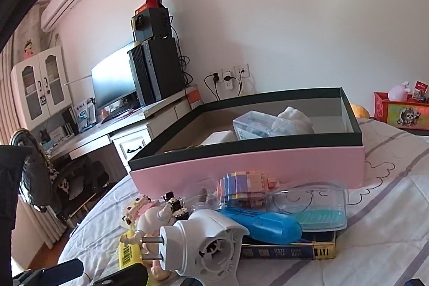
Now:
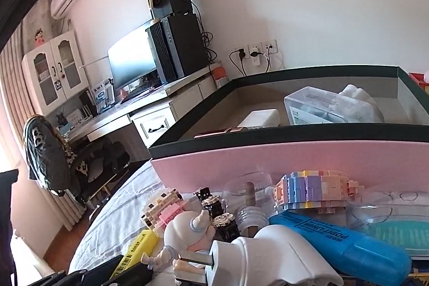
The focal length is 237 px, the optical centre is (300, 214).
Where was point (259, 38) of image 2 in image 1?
[233, 62]
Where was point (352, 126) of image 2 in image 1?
[274, 139]
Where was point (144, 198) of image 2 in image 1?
[123, 204]
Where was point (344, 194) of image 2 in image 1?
[265, 187]
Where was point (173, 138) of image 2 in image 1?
[147, 154]
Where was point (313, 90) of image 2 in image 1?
[255, 114]
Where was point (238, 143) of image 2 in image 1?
[194, 156]
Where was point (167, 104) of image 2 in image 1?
[145, 126]
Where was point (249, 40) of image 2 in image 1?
[223, 64]
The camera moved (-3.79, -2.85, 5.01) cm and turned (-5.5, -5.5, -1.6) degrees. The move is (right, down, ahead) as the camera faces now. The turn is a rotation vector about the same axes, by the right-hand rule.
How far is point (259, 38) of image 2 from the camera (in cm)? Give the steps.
Match in image 1: (233, 62)
Lens distortion: too large to triangulate
Depth ~ 104.3 cm
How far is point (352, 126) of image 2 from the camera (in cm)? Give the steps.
Match in image 1: (274, 139)
Lens distortion: too large to triangulate
Depth ~ 15.4 cm
